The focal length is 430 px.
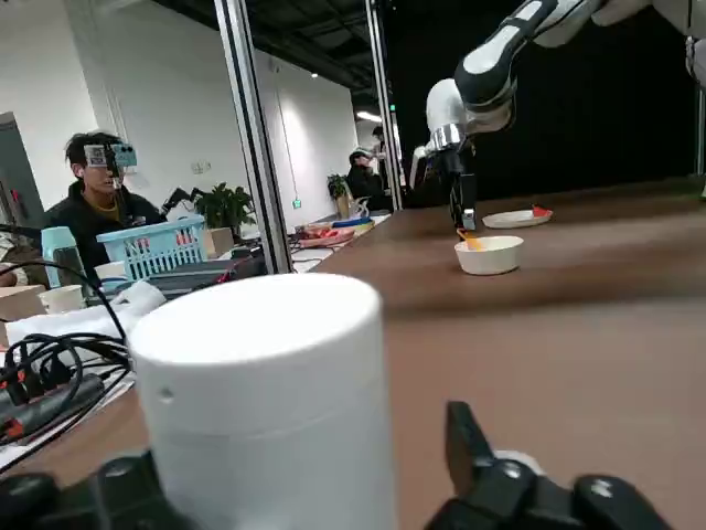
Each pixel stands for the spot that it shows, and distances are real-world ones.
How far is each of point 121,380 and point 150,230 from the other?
28.54 inches

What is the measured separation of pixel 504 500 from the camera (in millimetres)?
87

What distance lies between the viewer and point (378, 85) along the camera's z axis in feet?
5.844

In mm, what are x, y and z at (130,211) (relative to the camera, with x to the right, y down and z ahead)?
(-838, -223, 1590)

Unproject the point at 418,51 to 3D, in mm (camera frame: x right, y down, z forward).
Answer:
(256, -884, 1713)

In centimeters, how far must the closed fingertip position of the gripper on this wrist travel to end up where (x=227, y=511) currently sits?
6.6

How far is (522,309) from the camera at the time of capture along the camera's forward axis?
553 millimetres

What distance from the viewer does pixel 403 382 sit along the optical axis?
421 millimetres

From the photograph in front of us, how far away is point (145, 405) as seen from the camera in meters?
0.097

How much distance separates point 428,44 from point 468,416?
1848 millimetres

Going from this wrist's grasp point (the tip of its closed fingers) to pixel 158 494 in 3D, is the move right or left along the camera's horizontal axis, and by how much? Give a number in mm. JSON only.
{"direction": "left", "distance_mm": 37}

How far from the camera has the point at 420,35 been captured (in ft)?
5.559

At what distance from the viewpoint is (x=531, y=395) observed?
1.186ft

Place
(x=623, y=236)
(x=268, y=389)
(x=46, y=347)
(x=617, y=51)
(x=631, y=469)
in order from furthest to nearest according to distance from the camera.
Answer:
(x=617, y=51)
(x=623, y=236)
(x=46, y=347)
(x=631, y=469)
(x=268, y=389)

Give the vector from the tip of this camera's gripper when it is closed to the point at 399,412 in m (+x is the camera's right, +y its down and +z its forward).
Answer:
(0.047, 0.072, 0.216)

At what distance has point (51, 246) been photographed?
95.8 centimetres

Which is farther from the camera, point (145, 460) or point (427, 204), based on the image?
point (427, 204)

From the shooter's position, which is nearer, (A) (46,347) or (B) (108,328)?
(A) (46,347)

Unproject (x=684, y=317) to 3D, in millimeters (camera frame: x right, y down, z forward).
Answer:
(355, 50, 457)

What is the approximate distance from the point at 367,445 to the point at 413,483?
0.692ft

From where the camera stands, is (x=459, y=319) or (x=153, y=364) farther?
(x=459, y=319)

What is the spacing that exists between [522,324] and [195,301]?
1.529 ft

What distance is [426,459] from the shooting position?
30.6cm

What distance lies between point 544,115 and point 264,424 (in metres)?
1.851

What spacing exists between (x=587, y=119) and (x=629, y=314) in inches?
55.48

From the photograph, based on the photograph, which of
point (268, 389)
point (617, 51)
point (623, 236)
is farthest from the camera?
point (617, 51)

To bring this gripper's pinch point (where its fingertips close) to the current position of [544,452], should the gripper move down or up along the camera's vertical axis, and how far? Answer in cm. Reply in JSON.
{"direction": "down", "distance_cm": 7.5}
